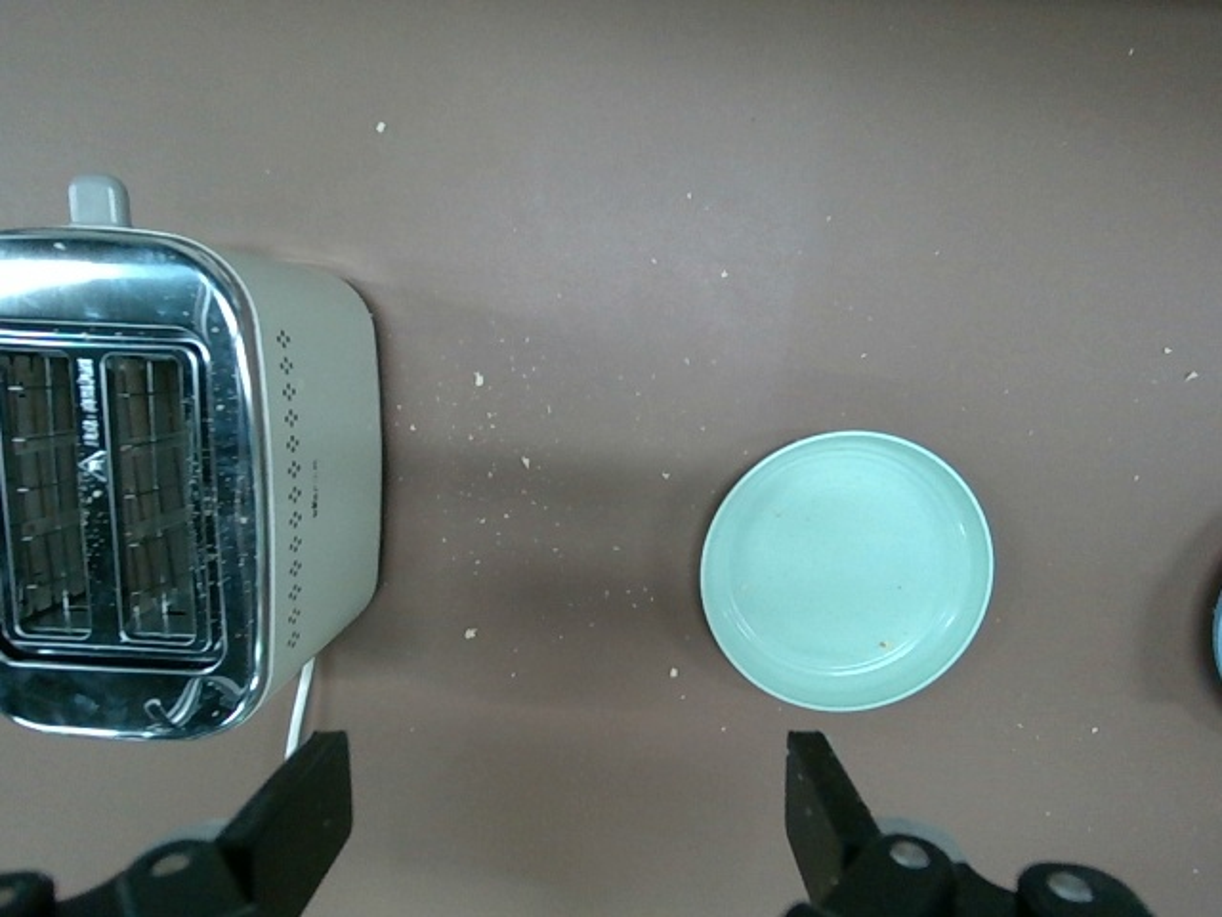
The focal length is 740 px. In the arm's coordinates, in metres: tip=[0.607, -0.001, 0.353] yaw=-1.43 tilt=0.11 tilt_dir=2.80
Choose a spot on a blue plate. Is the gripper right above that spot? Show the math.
Blue plate: pixel (846, 564)
Where the gripper would land: (628, 460)
Error right in the image: about 0.152 m
Error up in the image: about -0.076 m
Image right, in the arm's axes = (cos(yaw), sin(yaw)) = (cos(-1.43), sin(-1.43)) = (0.140, -0.990)
Image up, in the arm's axes = (-sin(yaw), cos(yaw)) = (0.990, 0.140)
Move = error right * image right + error up * image up = 0.152 * (0.140, -0.990) + (-0.076) * (0.990, 0.140) = (-0.054, -0.161) m
Target = tip + move = (0.607, -0.001) + (-0.054, -0.161) = (0.553, -0.162) m
Length of the move = sqrt((-0.054)^2 + (-0.161)^2) = 0.170 m
Lined up (within 0.02 m)? 0.170 >= 0.02, so no
